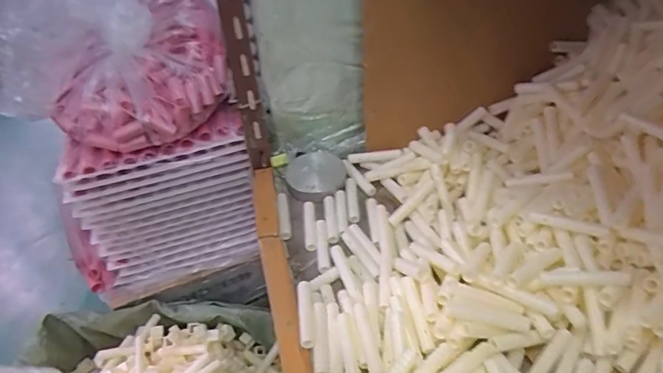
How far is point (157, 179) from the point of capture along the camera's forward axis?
0.722 m

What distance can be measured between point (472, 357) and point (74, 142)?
0.642 metres

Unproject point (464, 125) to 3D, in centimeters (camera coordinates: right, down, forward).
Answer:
(19.5, -9.0, 68.0)

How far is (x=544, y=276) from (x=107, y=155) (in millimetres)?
615

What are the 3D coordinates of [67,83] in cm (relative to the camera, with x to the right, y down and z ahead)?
(-42.1, -16.4, 74.1)

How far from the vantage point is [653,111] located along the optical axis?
55.7cm

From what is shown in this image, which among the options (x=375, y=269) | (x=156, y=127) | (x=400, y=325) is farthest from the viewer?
(x=156, y=127)

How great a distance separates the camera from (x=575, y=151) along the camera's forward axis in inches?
21.98

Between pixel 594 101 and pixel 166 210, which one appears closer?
pixel 594 101

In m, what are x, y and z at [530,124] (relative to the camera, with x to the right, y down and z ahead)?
(0.272, -0.084, 0.633)

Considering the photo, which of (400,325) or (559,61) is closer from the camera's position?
(400,325)

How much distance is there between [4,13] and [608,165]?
35.88 inches

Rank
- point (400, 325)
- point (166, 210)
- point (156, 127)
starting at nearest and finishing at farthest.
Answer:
point (400, 325)
point (156, 127)
point (166, 210)

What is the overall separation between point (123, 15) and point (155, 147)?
7.82 inches

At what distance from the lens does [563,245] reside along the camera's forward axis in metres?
0.509

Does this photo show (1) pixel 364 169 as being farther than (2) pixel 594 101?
Yes

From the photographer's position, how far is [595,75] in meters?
0.608

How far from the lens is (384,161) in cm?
69.4

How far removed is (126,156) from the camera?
2.293ft

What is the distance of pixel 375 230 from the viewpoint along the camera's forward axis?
594 mm

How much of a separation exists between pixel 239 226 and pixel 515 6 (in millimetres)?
570

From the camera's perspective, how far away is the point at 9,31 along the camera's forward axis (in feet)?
2.299

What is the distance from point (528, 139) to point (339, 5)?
31.8 centimetres
